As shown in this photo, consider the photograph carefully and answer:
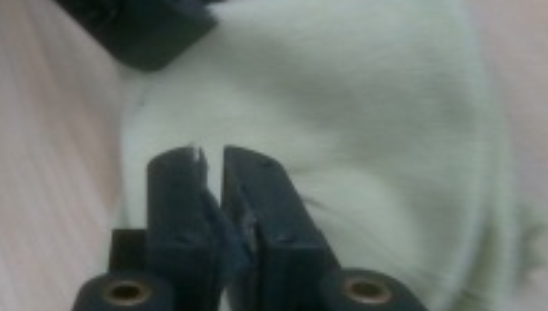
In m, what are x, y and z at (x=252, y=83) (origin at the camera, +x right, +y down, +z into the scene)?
(-0.005, -0.016, 0.129)

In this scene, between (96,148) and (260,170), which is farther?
(96,148)

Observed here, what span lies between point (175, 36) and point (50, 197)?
2.38 inches

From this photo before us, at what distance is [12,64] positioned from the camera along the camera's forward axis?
177 millimetres

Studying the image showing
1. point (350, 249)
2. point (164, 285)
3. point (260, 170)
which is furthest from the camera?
point (350, 249)

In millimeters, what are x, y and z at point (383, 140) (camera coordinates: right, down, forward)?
(22, -3, 131)

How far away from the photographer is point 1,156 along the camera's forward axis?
16.0 centimetres

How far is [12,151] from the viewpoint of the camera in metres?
0.16

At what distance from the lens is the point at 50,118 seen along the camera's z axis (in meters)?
0.17

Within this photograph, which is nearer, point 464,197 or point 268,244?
point 268,244

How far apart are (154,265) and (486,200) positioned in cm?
9.5

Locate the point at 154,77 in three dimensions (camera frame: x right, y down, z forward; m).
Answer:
(-0.027, -0.017, 0.129)

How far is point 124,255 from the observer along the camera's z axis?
0.08 m

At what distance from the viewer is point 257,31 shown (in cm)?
12.6

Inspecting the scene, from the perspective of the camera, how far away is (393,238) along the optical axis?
0.13 meters

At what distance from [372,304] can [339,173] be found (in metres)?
0.06

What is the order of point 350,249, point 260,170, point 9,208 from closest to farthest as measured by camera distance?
point 260,170 < point 350,249 < point 9,208

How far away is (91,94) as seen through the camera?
17.1 cm

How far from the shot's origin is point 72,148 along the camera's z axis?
0.16 m

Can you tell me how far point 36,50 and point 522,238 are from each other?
0.474 feet

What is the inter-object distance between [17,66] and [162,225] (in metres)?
0.12

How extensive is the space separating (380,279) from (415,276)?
5.4 centimetres

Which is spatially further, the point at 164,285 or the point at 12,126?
the point at 12,126
